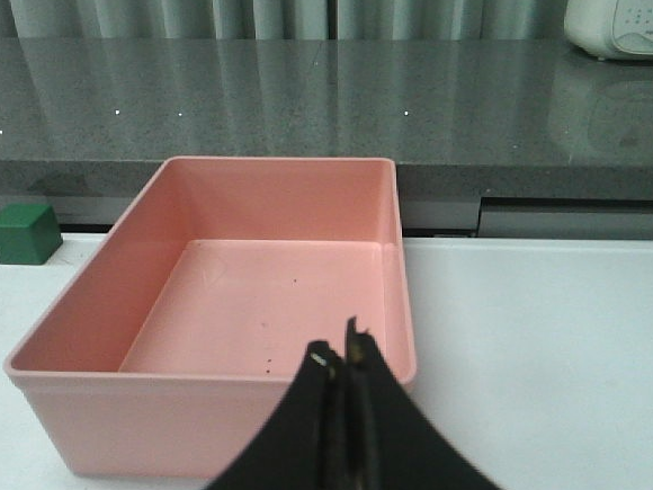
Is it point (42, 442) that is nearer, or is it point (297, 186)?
point (42, 442)

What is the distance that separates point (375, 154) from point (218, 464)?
36.6 centimetres

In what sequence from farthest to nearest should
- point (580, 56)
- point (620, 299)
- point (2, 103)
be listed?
point (580, 56), point (2, 103), point (620, 299)

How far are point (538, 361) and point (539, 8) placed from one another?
0.884 meters

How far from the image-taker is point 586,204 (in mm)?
613

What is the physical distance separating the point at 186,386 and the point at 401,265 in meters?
0.173

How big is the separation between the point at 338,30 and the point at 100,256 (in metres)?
0.851

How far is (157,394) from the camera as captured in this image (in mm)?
326

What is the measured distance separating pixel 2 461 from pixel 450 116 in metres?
0.591

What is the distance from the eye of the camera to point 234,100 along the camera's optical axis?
77.5cm

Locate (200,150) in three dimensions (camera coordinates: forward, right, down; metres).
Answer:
(0.627, -0.142, -0.107)

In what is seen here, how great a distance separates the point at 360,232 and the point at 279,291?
0.404 feet

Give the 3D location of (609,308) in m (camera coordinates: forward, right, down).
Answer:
(0.523, 0.265, 0.059)

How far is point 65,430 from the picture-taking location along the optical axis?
35.3cm

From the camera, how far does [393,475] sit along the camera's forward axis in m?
0.069

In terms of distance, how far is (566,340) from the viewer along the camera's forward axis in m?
0.486

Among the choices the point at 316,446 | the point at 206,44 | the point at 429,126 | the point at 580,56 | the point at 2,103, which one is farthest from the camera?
the point at 206,44

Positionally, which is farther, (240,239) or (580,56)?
(580,56)

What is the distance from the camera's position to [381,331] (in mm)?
498

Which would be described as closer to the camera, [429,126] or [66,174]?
[66,174]

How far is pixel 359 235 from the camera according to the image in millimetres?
619

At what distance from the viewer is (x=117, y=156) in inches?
24.17

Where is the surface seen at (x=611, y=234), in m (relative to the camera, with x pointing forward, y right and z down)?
(0.625, 0.321, -0.012)
